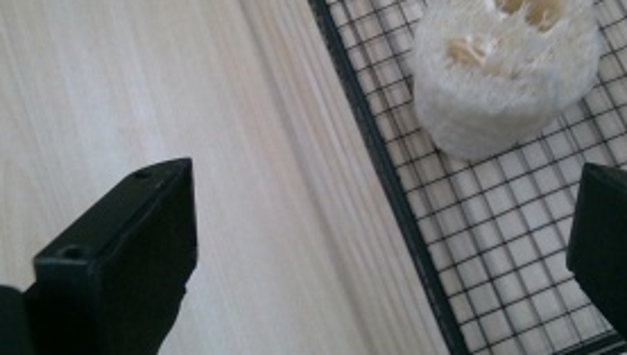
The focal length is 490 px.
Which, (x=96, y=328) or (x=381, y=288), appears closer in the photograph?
(x=96, y=328)

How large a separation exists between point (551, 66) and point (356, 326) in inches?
5.56

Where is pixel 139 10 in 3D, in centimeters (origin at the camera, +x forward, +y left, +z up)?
(26.5, 9.4, 9.1)

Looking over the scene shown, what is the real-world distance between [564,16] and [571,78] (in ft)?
0.074

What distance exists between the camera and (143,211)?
0.078 m

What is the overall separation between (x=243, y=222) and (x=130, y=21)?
4.98 inches

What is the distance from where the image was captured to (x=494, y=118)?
158 millimetres

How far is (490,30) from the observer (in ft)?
0.531

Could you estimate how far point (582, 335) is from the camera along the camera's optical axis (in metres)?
0.219

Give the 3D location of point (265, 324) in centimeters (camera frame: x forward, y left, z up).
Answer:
(23.4, 2.2, -6.8)

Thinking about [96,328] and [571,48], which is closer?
[96,328]

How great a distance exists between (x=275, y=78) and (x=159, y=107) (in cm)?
6.2

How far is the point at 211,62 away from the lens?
256 millimetres

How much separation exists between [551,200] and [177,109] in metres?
0.189

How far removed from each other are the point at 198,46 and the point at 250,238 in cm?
10.5

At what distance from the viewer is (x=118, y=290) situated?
0.070 meters

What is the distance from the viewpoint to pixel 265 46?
0.254m

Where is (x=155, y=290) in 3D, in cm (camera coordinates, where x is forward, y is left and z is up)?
(8.2, 2.5, -1.8)

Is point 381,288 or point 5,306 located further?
point 381,288

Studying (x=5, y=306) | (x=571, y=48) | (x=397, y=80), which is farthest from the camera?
(x=397, y=80)

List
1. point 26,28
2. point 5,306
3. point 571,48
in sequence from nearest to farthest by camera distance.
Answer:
point 5,306 < point 571,48 < point 26,28

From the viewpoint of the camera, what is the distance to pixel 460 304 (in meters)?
0.226

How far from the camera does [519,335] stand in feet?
0.728
